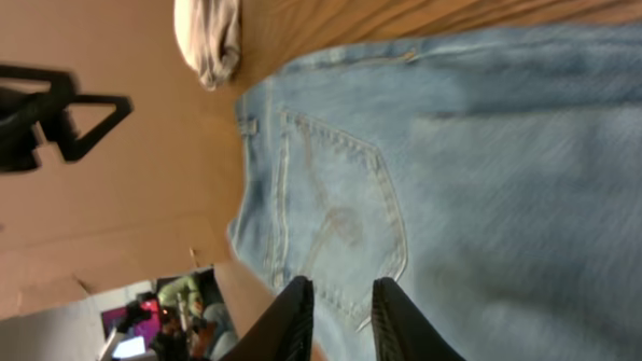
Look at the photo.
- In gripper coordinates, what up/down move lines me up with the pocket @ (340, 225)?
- 6.0 cm down
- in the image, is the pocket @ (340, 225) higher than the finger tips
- Yes
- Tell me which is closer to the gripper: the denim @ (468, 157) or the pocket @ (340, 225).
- The denim
